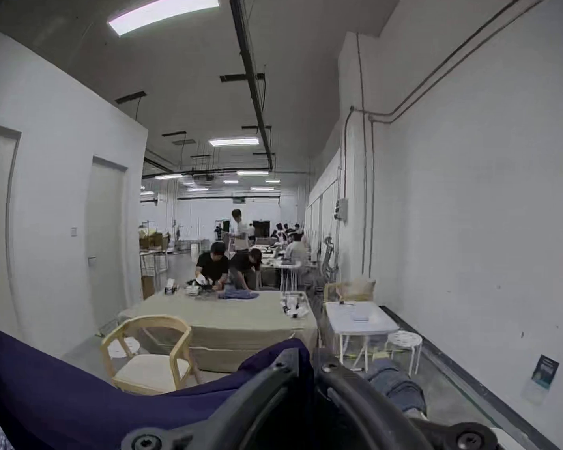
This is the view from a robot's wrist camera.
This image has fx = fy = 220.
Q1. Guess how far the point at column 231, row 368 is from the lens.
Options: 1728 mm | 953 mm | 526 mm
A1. 1728 mm

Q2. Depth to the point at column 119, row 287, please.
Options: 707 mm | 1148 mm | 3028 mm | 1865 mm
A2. 3028 mm

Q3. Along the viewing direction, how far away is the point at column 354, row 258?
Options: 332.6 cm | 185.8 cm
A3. 332.6 cm

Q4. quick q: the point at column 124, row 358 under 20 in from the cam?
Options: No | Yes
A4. No

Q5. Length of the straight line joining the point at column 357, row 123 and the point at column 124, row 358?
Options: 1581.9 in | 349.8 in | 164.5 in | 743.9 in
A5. 164.5 in

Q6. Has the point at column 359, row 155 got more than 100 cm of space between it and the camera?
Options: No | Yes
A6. Yes

